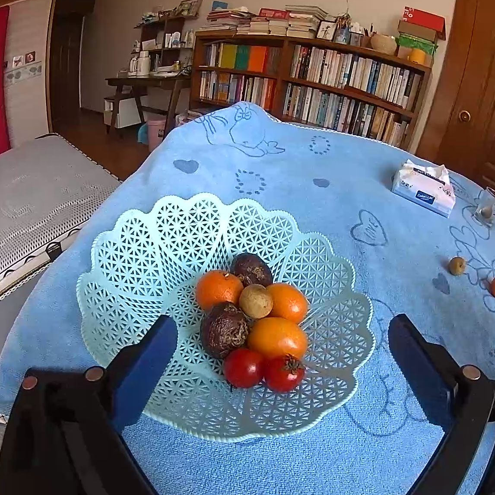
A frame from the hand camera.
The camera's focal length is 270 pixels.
| camera range to the small tan fruit at (255, 301) | 19 cm |
| greater camera distance (the bookshelf at (309, 77), the pale green lattice basket at (145, 259)) | the bookshelf |
